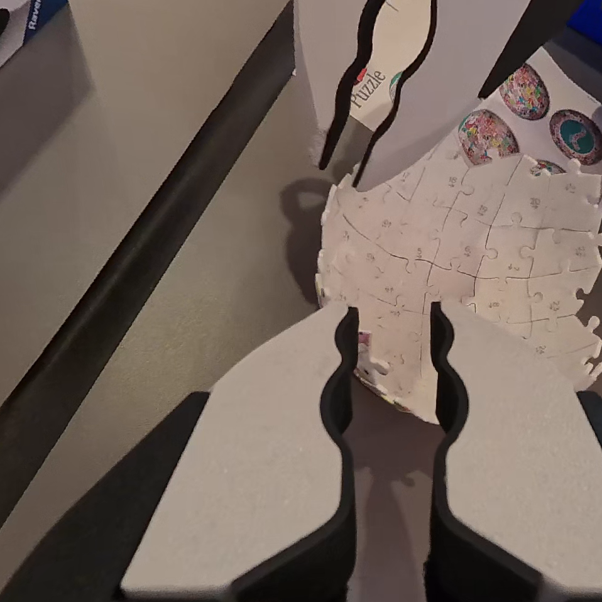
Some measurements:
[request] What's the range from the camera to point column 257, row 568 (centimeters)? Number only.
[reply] 6.4
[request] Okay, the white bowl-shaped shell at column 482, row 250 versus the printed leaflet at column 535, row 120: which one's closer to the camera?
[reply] white bowl-shaped shell
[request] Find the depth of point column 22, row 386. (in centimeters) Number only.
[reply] 22.8
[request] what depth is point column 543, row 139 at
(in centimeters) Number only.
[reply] 32.8
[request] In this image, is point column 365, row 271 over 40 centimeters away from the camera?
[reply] nope
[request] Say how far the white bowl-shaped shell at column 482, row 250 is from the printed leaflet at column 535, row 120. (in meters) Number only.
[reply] 0.154
